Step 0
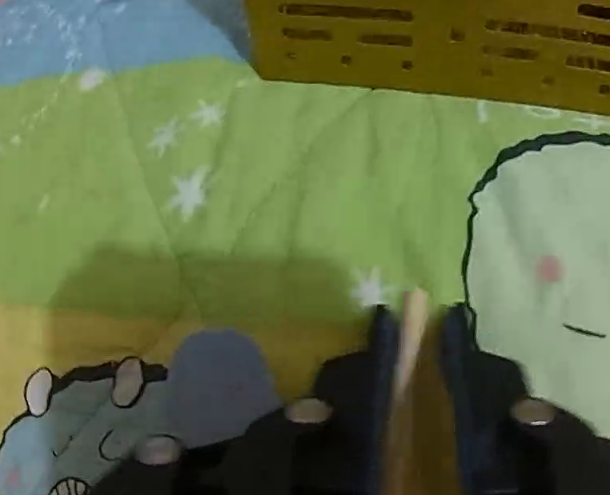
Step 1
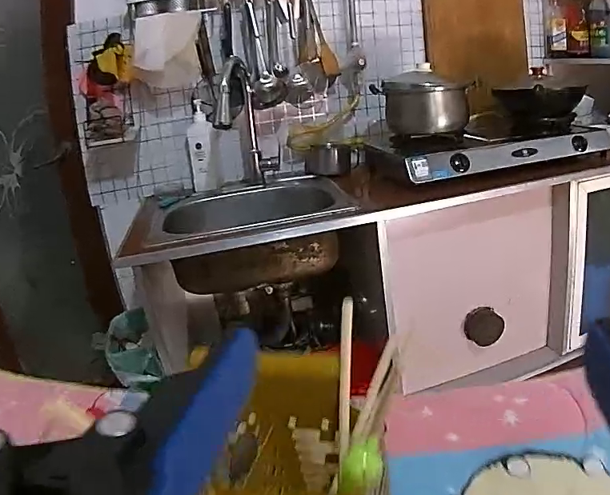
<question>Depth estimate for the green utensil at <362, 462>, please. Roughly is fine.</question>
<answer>0.21 meters.</answer>
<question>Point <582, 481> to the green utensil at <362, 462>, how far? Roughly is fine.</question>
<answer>0.23 meters.</answer>
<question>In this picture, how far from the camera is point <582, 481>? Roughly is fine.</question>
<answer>0.32 meters.</answer>
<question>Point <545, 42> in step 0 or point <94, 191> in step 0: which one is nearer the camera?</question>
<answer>Point <545, 42> in step 0.</answer>
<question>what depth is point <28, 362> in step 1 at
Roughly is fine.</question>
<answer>1.71 meters.</answer>
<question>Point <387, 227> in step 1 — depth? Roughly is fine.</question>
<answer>1.18 meters.</answer>
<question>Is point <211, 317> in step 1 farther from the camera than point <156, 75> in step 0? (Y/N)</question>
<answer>Y.</answer>
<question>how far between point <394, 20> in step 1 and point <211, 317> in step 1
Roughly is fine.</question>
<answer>1.23 meters.</answer>
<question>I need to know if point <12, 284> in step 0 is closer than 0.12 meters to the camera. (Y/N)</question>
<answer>N.</answer>
